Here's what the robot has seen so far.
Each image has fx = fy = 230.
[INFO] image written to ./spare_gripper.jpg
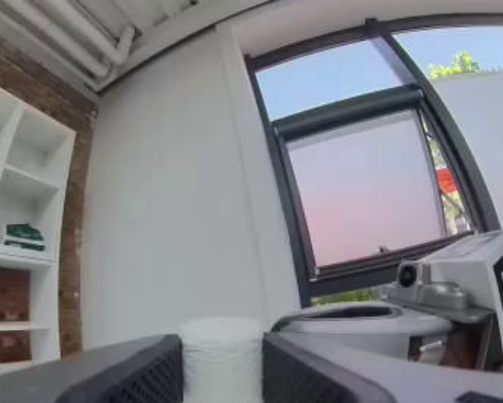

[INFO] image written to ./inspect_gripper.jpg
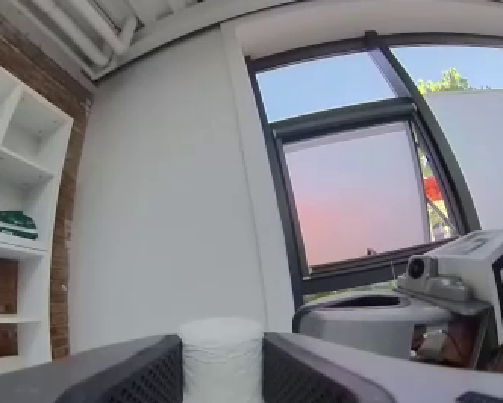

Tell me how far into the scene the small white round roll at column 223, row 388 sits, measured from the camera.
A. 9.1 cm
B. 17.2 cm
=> A
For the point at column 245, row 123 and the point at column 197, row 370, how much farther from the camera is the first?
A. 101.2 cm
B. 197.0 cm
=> A
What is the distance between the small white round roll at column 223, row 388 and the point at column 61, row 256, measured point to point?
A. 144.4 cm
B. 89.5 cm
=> A
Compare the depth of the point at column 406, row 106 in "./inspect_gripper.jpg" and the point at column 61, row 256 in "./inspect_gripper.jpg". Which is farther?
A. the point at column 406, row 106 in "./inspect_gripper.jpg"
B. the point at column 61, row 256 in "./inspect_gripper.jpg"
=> A
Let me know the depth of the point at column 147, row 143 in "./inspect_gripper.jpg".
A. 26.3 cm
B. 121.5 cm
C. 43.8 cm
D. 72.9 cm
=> B
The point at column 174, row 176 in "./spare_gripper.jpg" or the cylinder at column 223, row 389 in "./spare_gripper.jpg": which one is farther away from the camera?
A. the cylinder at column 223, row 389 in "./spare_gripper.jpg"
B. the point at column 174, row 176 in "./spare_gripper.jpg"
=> B
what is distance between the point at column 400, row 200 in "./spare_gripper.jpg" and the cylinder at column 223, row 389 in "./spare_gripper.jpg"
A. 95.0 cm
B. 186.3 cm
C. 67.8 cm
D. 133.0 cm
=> D
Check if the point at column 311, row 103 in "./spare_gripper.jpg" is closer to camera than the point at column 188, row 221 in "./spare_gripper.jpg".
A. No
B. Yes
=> A
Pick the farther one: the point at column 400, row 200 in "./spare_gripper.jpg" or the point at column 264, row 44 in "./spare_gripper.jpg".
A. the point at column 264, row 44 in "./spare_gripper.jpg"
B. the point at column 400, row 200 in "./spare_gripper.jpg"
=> A
